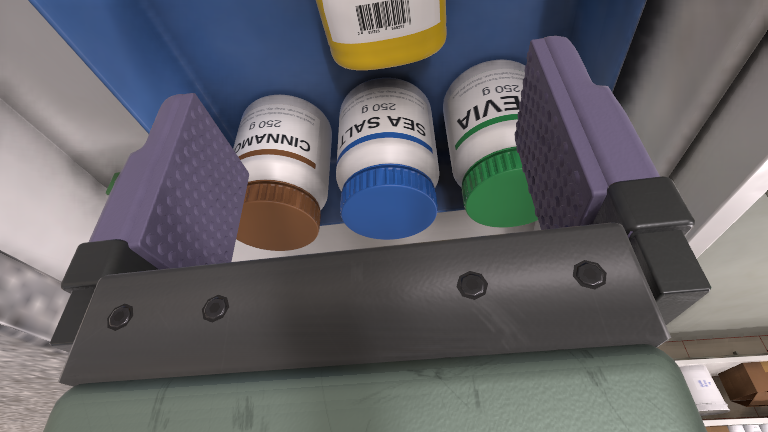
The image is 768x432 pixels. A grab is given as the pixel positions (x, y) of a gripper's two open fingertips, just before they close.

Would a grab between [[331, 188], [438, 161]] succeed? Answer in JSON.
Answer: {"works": true}

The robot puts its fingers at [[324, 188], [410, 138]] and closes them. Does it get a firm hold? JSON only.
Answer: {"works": false, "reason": "blocked"}

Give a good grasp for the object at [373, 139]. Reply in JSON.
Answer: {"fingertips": [[327, 180], [446, 178]]}

